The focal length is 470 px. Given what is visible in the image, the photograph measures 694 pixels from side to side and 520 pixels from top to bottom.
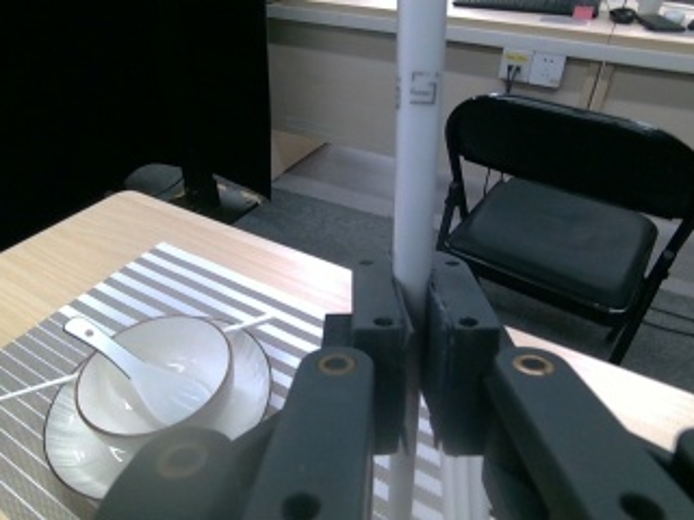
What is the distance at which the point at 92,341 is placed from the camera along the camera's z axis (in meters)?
0.380

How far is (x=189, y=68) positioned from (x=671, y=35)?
4.554 ft

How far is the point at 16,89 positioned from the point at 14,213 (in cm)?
36.9

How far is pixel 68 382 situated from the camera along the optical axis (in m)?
0.414

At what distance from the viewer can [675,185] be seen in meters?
0.686

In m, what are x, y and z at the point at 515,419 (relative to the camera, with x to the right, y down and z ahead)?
(0.023, 0.022, 0.063)

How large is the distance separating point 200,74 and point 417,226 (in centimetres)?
162.9

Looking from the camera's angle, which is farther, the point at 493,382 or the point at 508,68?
the point at 508,68

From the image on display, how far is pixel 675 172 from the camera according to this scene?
0.666 meters

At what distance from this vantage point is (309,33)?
162.8 centimetres

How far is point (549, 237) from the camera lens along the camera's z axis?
1006mm

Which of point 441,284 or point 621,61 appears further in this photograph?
point 621,61

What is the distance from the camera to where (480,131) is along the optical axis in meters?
0.830

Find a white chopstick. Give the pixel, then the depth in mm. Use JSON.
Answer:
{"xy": [419, 131], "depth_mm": 81}

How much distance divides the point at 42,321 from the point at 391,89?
1327 millimetres

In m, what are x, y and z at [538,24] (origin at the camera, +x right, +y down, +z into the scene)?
(0.520, -0.637, 1.246)

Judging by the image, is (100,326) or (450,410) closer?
(450,410)

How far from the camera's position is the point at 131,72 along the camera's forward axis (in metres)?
1.585
